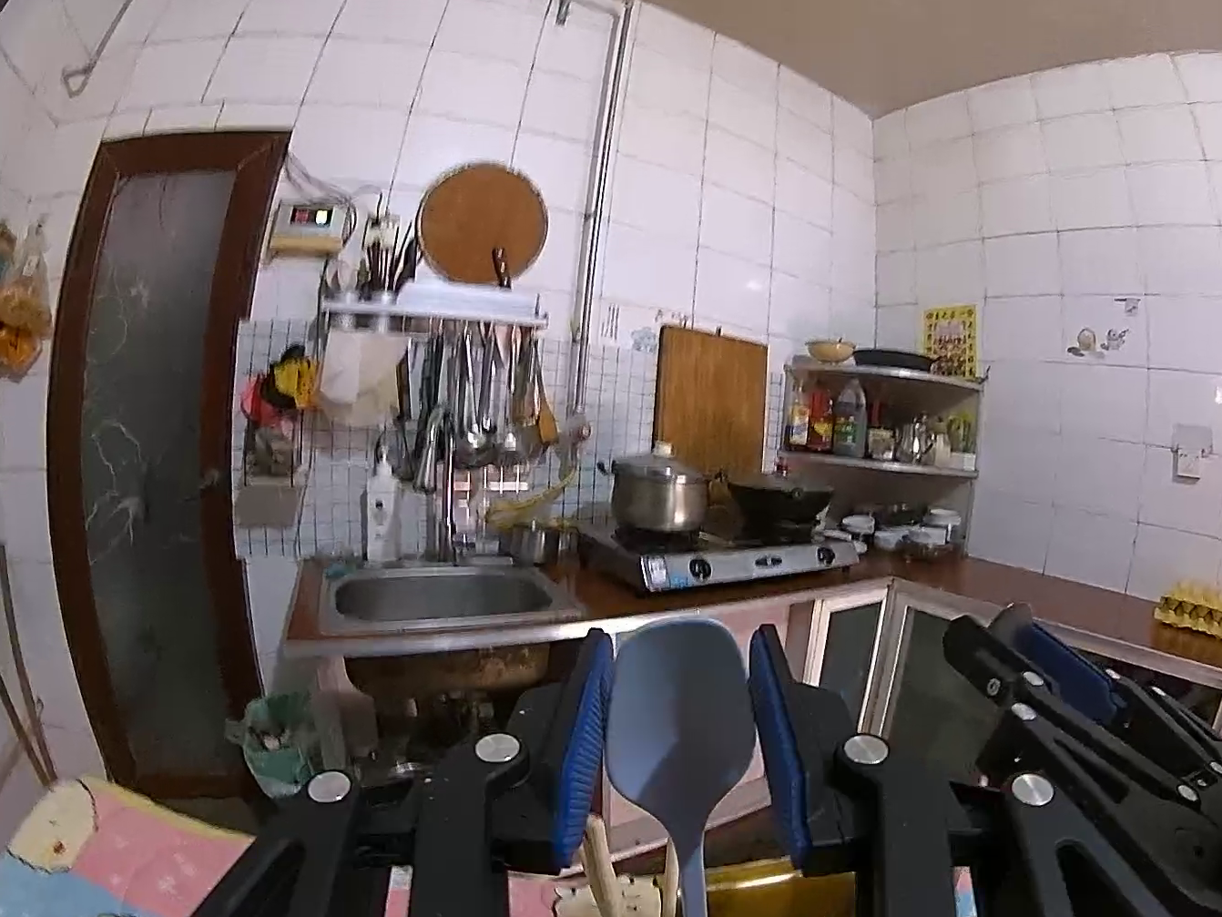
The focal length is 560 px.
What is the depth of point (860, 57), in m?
1.647
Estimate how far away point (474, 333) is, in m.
1.325
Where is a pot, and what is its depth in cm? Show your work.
Pixel: (661, 495)
Edges: (611, 506), (709, 477)
Apparent size = sqrt((709 - 611)**2 + (506 - 477)**2) = 102 px
Actual size ~ 24.6 cm
Depth = focal length * actual size / apparent size = 560 * 24.6 / 102 = 135.1 cm
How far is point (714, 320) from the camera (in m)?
1.804
